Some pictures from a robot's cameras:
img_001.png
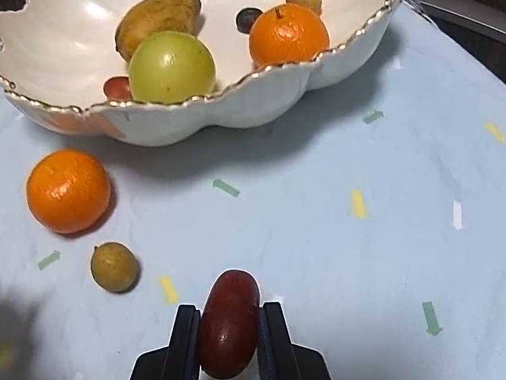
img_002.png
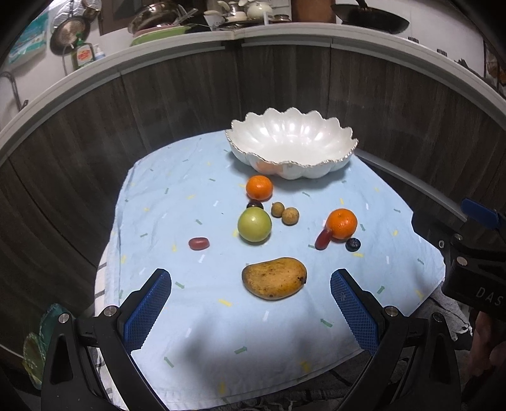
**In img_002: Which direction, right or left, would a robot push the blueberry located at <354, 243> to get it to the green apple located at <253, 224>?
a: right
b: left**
b

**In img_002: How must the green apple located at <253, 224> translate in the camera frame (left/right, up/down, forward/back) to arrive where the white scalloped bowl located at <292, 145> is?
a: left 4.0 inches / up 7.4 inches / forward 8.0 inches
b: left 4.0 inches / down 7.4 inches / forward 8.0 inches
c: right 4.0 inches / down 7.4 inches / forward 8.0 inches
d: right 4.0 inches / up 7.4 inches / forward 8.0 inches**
d

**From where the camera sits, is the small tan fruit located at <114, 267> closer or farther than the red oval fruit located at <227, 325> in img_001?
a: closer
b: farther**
b

